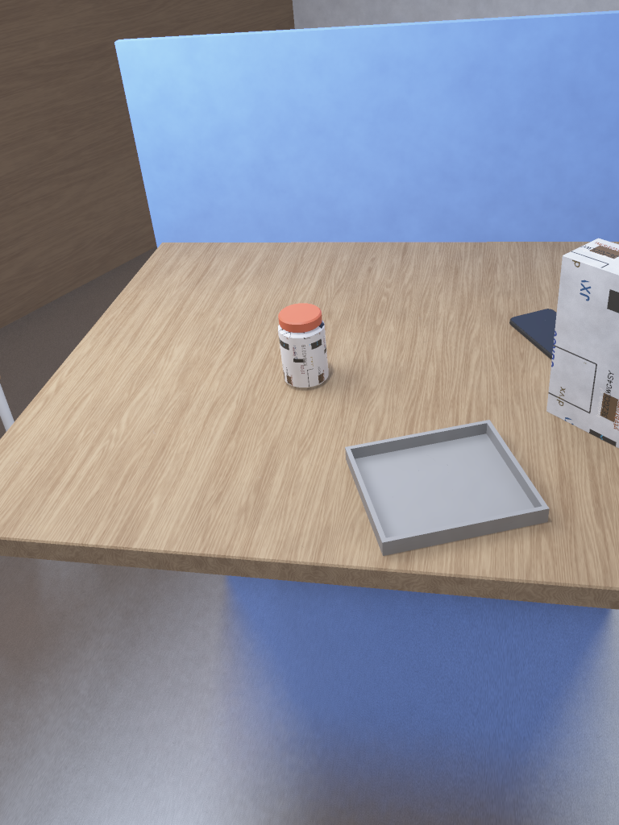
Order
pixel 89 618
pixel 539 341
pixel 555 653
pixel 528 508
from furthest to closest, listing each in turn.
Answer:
pixel 89 618
pixel 555 653
pixel 539 341
pixel 528 508

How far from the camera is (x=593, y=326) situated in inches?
34.29

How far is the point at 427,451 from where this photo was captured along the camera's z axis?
3.068 feet

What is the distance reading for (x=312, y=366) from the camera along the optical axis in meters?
1.047

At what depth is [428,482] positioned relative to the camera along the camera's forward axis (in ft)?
2.918

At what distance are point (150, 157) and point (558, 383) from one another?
0.866 m

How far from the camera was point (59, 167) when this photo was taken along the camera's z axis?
10.738 ft

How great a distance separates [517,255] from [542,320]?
9.40 inches

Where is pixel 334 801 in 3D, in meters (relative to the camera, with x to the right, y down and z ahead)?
(0.048, 0.742, 1.529)

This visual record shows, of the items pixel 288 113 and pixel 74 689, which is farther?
pixel 74 689

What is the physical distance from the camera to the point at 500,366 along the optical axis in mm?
1075

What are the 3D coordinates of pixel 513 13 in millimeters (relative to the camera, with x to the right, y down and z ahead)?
(888, -1737, 3485)

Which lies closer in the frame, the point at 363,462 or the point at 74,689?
the point at 363,462

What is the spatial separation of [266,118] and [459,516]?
825 mm

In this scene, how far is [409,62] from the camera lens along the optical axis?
1.259 m

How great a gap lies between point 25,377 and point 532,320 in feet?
7.338

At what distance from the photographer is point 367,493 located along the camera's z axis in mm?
860
